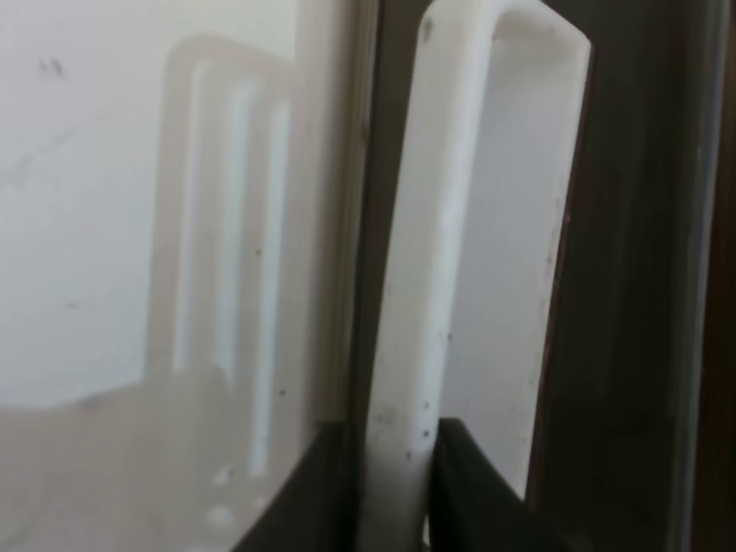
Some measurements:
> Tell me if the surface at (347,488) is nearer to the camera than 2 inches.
No.
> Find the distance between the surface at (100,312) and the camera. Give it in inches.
Approximately 5.4 inches.
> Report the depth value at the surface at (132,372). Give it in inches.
Approximately 5.6 inches.
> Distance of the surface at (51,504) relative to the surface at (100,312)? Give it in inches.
Approximately 1.5 inches.
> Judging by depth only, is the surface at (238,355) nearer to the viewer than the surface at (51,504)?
No.
